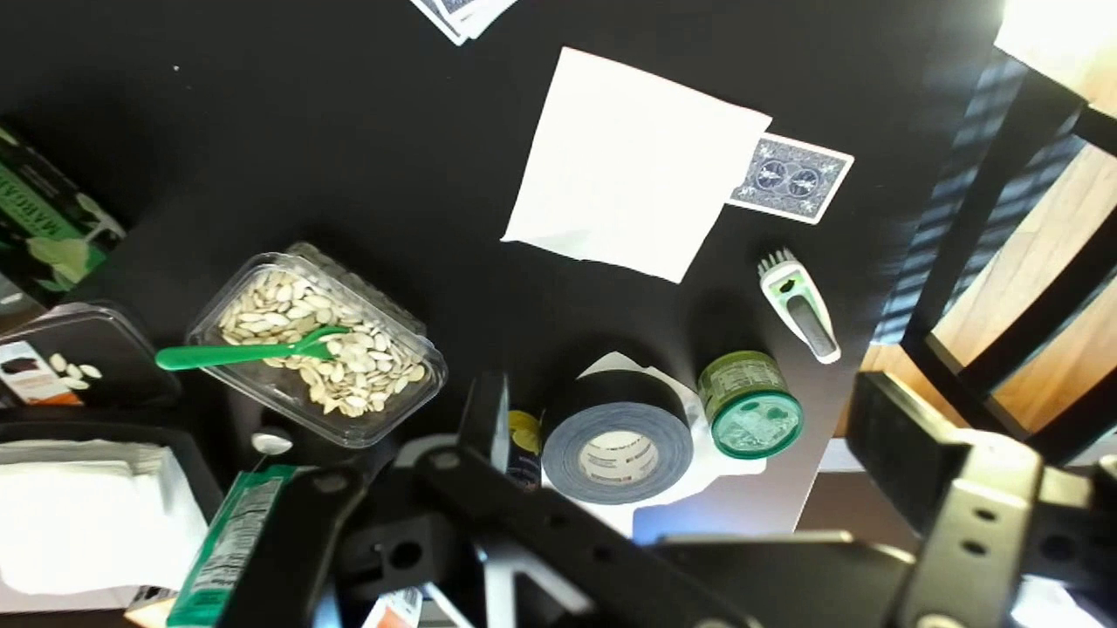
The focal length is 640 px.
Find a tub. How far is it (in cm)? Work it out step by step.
Position in the image: (276, 380)
Edge pixels: (224, 286), (412, 412)
Span in the image = sqrt((412 - 224)**2 + (412 - 286)**2) = 226 px
True span ~ 18.0 cm
Depth = focal length * true span / span in the image = 640 * 18.0 / 226 = 51.0 cm
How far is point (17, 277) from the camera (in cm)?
43.6
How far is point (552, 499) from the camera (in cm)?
9.5
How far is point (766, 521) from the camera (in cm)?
78.8
